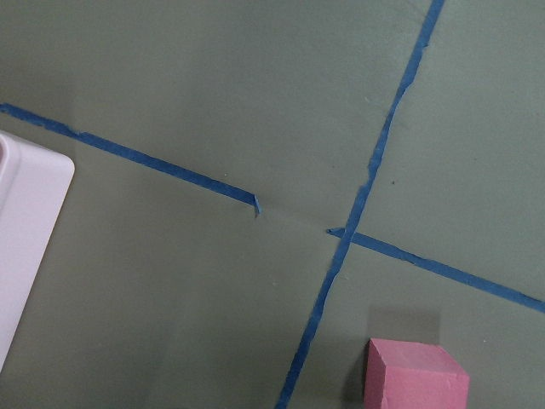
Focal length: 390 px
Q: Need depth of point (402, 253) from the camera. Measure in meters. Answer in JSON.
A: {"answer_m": 0.347}
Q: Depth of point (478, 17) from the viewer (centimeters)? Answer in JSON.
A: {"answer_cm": 34.1}
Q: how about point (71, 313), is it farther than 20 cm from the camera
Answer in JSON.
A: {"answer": true}
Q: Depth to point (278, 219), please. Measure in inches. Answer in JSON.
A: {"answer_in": 13.8}
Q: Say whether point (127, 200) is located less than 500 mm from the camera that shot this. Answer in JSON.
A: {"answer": true}
